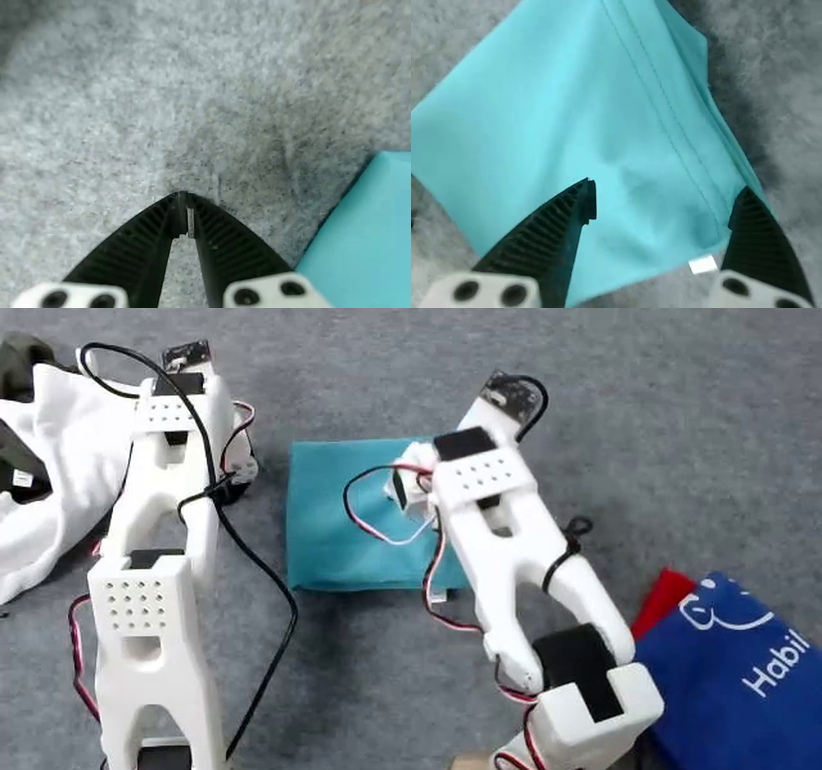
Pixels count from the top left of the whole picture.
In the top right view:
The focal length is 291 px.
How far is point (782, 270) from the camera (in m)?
0.082
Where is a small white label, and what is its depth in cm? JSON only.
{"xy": [702, 264], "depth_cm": 16.9}
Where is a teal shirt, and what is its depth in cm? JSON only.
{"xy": [572, 115], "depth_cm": 15.0}
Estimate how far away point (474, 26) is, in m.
0.154
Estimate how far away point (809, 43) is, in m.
0.120
